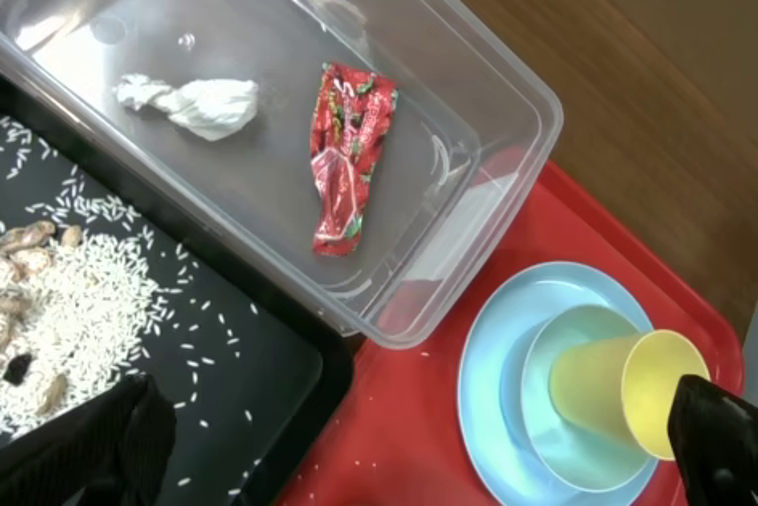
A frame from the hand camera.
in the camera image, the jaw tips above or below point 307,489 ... above
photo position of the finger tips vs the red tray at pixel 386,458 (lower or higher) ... higher
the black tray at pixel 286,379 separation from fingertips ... 25cm
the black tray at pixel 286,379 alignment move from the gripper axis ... 8cm to the left and 16cm down
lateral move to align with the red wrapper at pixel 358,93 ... 4cm to the left
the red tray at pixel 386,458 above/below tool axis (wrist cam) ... 21cm down
